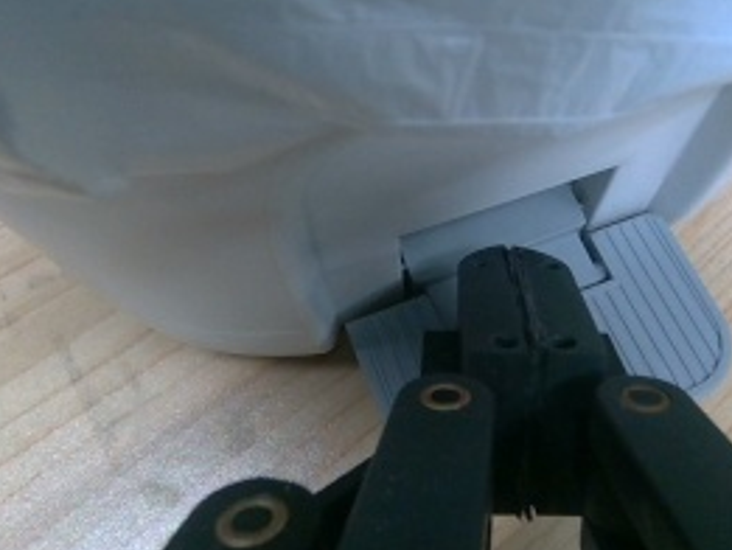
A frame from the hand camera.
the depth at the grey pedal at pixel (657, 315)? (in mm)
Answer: The depth is 91 mm.
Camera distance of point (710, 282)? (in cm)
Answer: Estimated at 12.1 cm.
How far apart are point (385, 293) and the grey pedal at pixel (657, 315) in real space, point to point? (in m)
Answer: It comes to 0.043 m.
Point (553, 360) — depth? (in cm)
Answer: Its depth is about 7.4 cm.
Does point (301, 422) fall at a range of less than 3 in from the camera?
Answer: No.
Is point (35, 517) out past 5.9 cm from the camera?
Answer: Yes.
